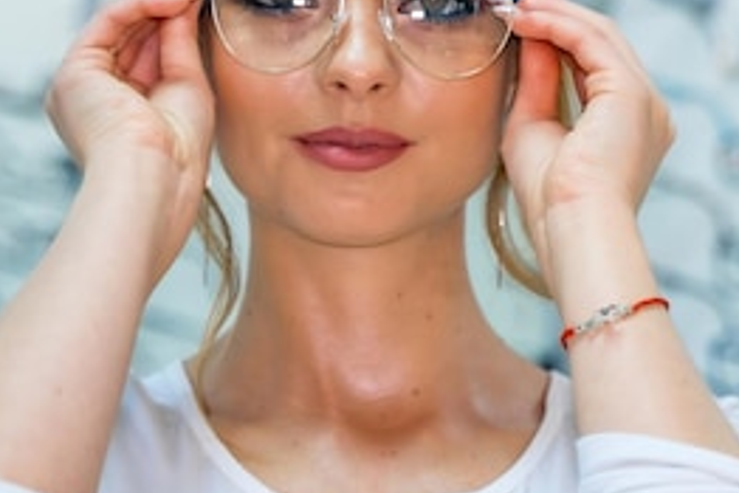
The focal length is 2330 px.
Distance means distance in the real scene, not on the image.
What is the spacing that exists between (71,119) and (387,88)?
0.88 feet

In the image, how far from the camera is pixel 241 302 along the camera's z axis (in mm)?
2126

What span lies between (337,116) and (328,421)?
27cm

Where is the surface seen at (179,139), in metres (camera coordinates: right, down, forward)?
(-0.15, -0.09, 1.90)

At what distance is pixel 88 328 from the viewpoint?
5.66ft

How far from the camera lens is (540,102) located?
6.58ft

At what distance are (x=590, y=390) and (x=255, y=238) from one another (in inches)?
15.4

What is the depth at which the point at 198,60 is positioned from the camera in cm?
197

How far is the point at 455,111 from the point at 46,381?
444 millimetres

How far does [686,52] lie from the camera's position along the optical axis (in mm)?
5005

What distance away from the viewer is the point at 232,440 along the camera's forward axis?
6.46 ft

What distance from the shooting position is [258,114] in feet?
6.36

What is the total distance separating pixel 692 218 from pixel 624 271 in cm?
322

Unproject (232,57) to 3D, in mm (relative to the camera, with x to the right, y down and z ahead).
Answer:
(-113, -157, 1933)

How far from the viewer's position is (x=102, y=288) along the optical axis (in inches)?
69.0

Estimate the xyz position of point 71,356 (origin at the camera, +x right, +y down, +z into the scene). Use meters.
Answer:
(-0.22, 0.08, 1.71)

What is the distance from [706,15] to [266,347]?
3049mm

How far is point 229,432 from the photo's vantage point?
6.49 feet
